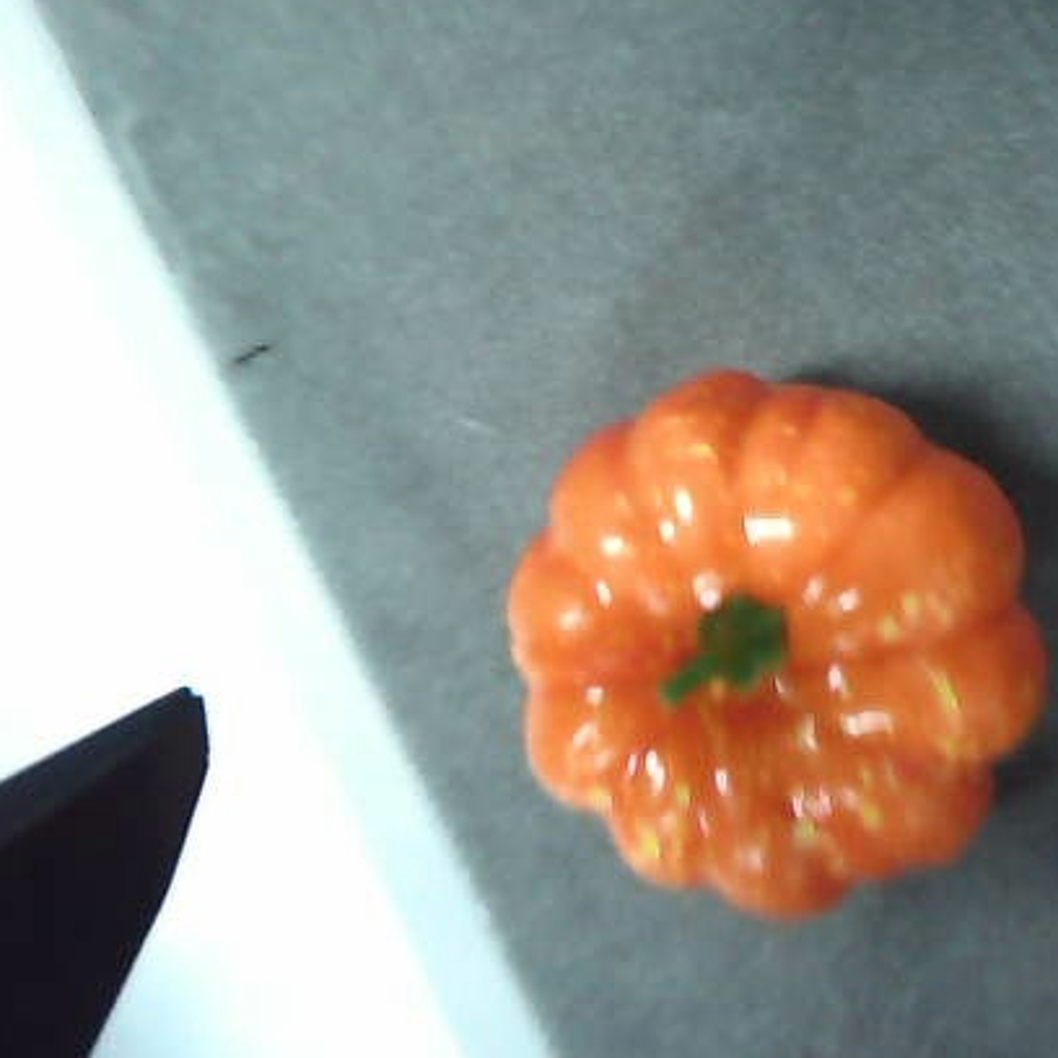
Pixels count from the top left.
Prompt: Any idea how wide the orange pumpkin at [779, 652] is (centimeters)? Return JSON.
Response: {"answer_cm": 7.4}

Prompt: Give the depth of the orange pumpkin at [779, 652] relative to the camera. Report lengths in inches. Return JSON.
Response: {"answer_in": 6.4}

